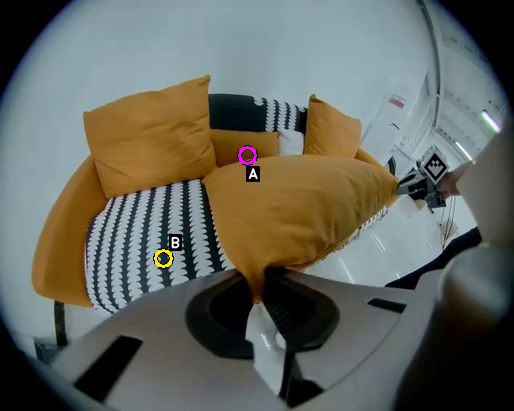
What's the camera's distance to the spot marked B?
Approx. 249 millimetres.
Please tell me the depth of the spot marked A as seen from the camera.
Approx. 505 millimetres.
